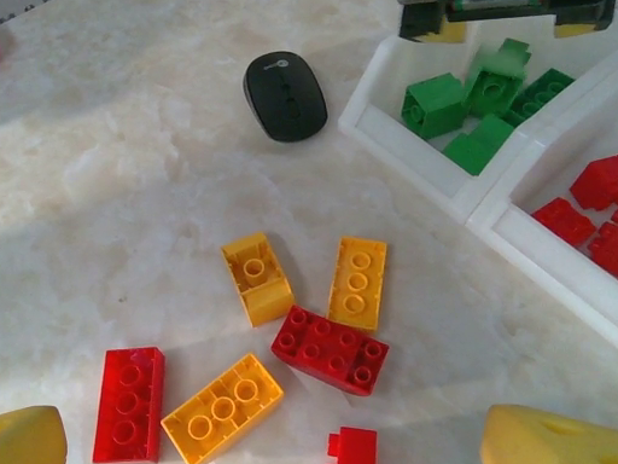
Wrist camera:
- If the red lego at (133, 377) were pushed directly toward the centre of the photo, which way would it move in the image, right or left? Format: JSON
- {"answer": "right"}
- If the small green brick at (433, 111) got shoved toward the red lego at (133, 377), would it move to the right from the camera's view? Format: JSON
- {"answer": "no"}
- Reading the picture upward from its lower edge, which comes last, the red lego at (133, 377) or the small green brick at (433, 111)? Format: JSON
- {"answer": "the small green brick"}
